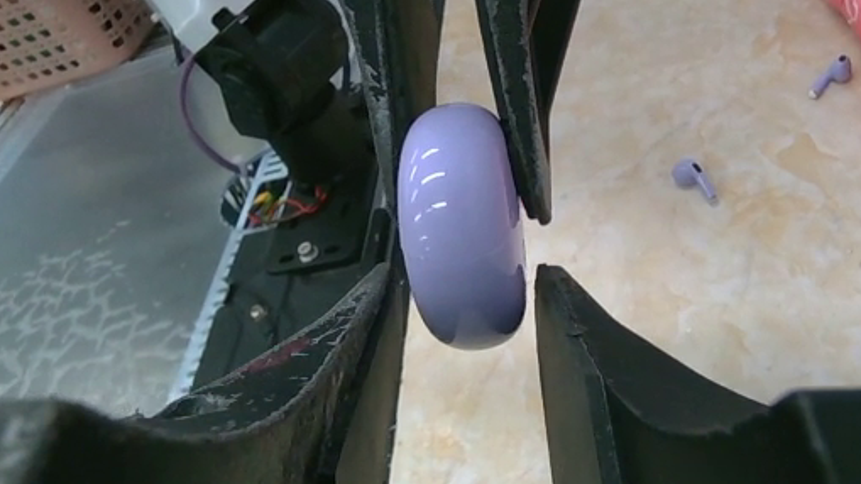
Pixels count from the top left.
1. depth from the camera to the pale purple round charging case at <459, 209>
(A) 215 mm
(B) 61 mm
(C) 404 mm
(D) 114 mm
(D)
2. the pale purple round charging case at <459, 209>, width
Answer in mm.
22 mm
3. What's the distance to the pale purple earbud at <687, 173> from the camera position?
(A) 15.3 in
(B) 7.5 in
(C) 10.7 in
(A)
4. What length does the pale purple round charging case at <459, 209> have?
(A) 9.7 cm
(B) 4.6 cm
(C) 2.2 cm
(B)
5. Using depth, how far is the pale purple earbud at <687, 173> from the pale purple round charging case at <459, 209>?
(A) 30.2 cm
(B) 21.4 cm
(A)
